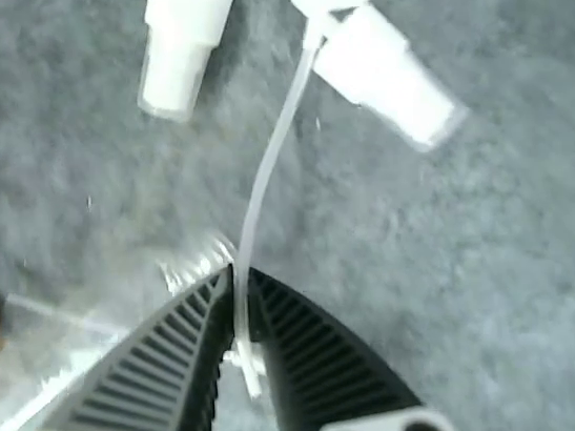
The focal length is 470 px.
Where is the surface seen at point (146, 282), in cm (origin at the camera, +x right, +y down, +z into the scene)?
(-5.0, 2.4, 16.8)

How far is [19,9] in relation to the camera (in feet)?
0.477

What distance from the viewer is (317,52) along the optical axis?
14.0cm

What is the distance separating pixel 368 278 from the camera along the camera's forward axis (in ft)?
0.523

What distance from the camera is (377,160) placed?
14.8cm

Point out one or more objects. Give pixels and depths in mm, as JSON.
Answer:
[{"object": "thin spray-top dip tube", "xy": [263, 172], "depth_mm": 153}]

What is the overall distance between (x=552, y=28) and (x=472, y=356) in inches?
4.14

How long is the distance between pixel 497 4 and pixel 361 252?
81 millimetres

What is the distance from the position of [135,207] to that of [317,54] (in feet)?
0.256

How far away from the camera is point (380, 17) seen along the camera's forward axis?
5.32 inches

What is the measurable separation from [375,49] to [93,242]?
0.371 ft

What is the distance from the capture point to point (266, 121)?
5.81 inches

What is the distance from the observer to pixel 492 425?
0.560 feet

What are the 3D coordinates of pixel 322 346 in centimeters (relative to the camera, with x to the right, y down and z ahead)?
(0.7, 2.8, 10.1)

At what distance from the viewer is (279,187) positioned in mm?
153
